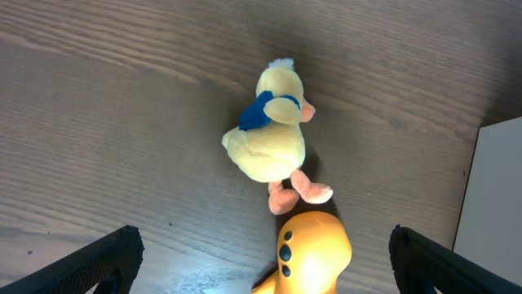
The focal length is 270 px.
am i left of the yellow toy at pixel (314, 246)
Yes or no? yes
aligned with the yellow plush duck at pixel (263, 144) within 4.3 centimetres? Yes or no? yes
How deep is the yellow toy at pixel (314, 246) relative to the fingertips, in the gripper's pointing direction in cm? Round it. Spell it out. nine centimetres
Advance the TCP 8 centimetres along its approach direction: would it remain short of the yellow plush duck at pixel (263, 144)? Yes or no? yes
